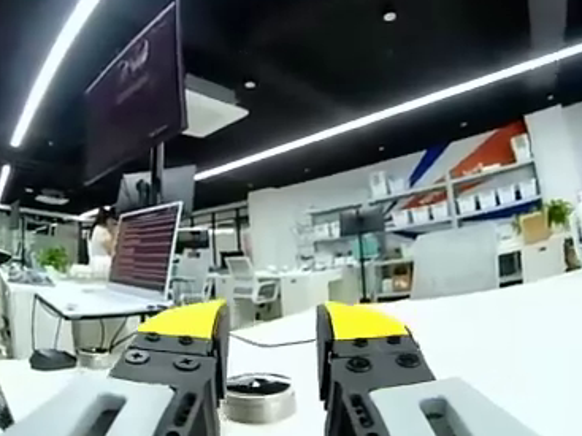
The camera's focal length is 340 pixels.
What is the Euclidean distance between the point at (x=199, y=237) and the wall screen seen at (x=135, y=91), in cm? Roughly 459.1cm in a straight line.
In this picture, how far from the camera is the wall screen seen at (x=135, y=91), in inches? 29.9in.
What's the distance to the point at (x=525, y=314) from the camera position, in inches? Close to 23.3in.
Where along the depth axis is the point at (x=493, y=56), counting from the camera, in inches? It's about 118.4in away.
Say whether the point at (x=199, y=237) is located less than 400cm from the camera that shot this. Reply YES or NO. NO
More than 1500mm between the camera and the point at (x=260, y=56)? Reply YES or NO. YES
